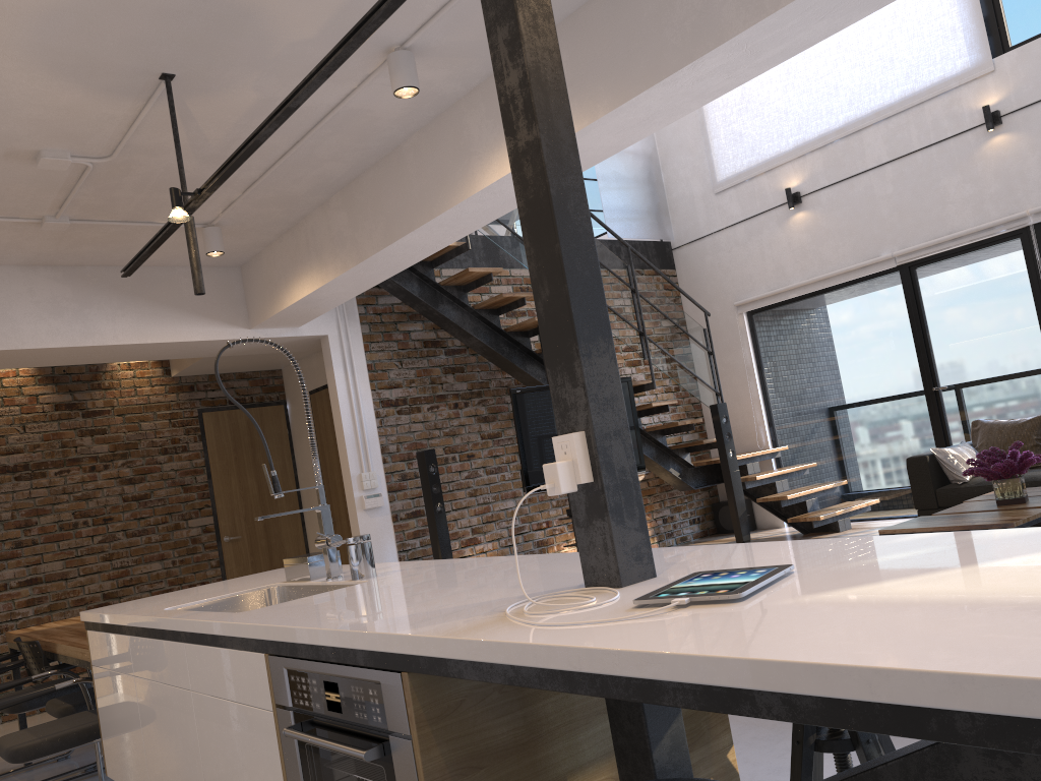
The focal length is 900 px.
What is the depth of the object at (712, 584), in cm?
145.6
